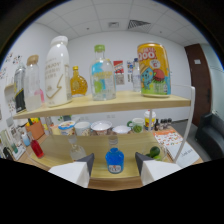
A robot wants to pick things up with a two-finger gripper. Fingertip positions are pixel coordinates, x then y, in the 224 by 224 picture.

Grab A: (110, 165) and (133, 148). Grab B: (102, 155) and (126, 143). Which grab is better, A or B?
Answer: B

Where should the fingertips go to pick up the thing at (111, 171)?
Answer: [[100, 154], [128, 146]]

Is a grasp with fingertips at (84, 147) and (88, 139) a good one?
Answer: No

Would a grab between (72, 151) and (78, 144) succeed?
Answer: Yes

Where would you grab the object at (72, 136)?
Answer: [[72, 152], [78, 143]]

